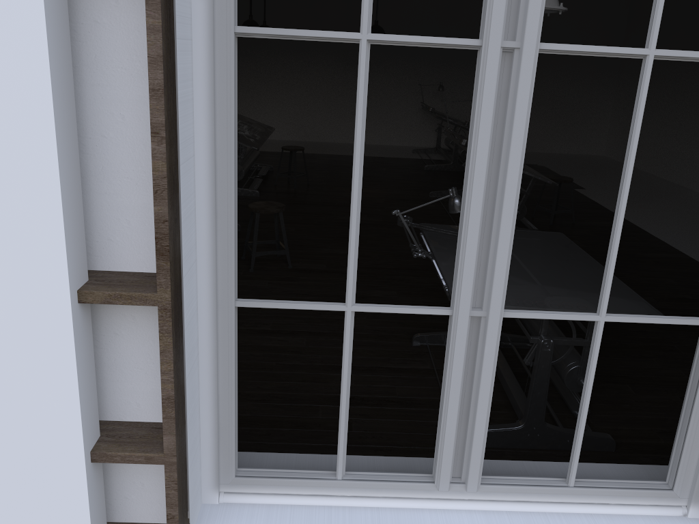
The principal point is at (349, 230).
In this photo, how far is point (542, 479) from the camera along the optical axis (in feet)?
5.60

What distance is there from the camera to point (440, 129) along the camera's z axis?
37.8 feet

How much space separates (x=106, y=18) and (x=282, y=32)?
380mm

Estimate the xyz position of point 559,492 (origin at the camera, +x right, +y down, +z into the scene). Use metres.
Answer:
(0.58, 0.73, 1.67)

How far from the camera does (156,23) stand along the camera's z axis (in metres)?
1.20

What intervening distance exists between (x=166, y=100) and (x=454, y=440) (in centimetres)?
114

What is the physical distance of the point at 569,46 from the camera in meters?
1.35

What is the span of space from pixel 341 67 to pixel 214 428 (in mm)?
11117

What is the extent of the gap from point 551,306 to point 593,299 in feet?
0.86

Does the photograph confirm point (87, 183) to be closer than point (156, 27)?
No

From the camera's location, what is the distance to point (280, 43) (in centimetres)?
1188

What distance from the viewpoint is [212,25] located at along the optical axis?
129 cm

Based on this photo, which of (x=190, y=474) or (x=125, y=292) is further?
(x=190, y=474)

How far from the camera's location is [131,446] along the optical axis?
1.50 metres

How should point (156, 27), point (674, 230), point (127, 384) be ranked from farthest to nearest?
point (674, 230), point (127, 384), point (156, 27)

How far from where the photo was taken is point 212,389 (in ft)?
5.05

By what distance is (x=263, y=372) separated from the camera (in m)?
3.48

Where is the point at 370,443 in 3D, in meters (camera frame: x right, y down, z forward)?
(0.10, 1.02, 2.90)

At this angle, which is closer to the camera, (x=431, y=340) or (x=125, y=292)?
(x=125, y=292)

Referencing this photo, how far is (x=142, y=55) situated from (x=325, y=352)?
269cm

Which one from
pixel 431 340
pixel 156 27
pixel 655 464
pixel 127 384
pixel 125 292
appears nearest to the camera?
pixel 156 27

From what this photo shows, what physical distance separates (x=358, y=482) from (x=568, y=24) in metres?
12.1

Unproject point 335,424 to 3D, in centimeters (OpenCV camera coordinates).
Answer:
(-7, 97, 303)
